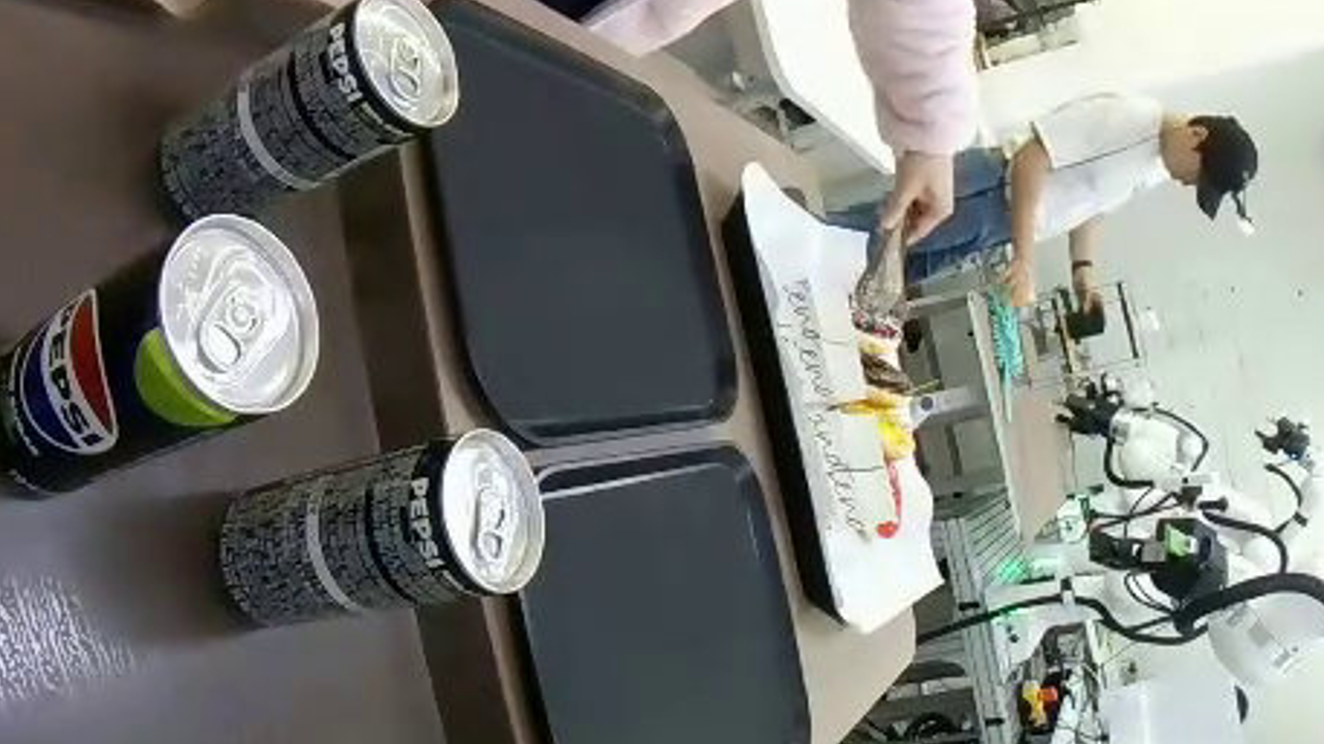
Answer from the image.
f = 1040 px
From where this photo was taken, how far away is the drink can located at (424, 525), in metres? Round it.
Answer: Roughly 0.30 m from the viewpoint.
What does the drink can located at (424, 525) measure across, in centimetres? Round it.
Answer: Close to 5 cm.
